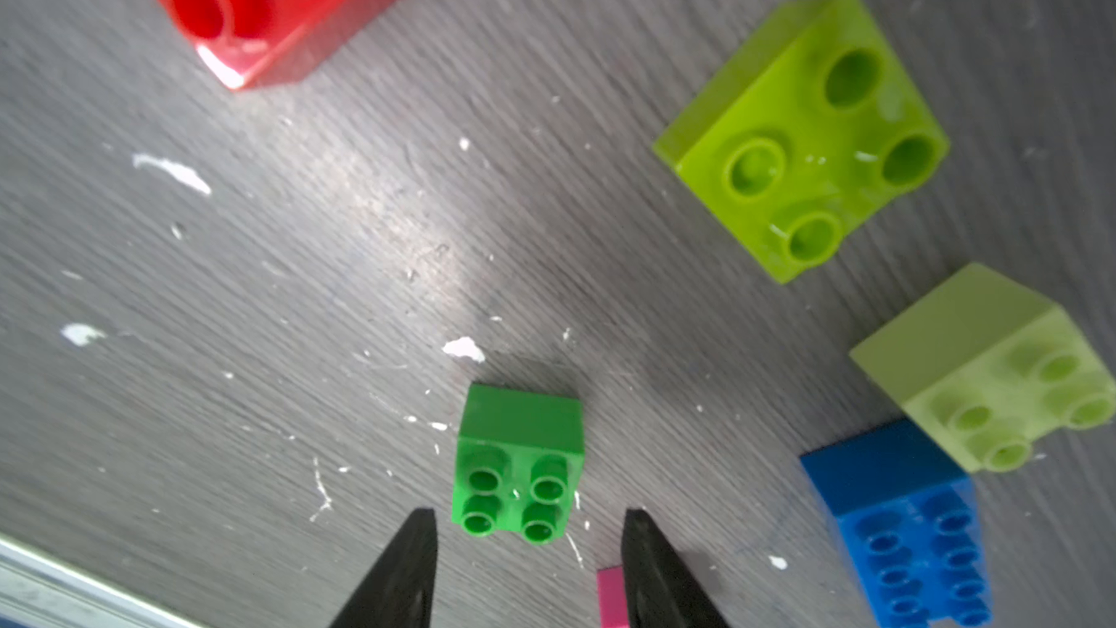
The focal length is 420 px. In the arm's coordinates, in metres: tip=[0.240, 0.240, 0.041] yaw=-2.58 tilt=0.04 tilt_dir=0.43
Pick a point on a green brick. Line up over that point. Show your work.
Green brick: at (518, 451)
Where the gripper would land: (544, 495)
Gap right in the picture ≈ -0.007 m
Gap up in the picture ≈ 0.010 m
Picture right, in the arm's axes = (cos(yaw), sin(yaw)) = (cos(-2.58), sin(-2.58)) = (-0.846, -0.533)
Picture up, in the arm's axes = (-sin(yaw), cos(yaw)) = (0.533, -0.846)
Move = gap right × picture right + gap up × picture up = -0.007 × (-0.846, -0.533) + 0.010 × (0.533, -0.846) = (0.011, -0.005) m
New position = tip + move = (0.240, 0.240) + (0.011, -0.005) = (0.251, 0.235) m
Distance to move = √(0.011² + (-0.005)²) = 0.012 m
Lined up to begin with (within 0.02 m)? 0.012 < 0.02, so yes
